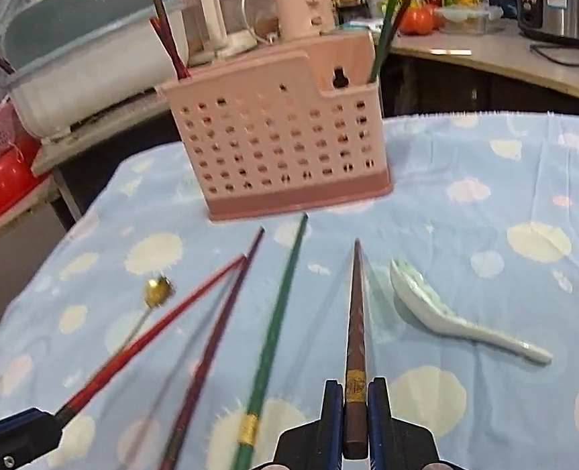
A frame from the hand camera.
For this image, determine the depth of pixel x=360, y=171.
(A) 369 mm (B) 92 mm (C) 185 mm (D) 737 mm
(A)
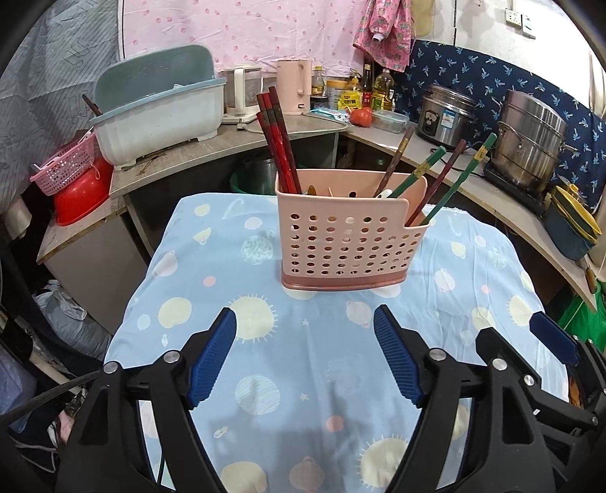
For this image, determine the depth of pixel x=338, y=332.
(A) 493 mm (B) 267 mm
(B)
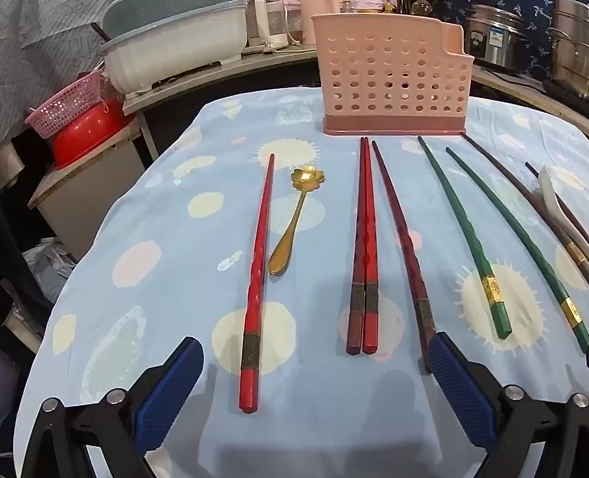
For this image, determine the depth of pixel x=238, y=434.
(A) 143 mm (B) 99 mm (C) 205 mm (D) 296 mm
(B)
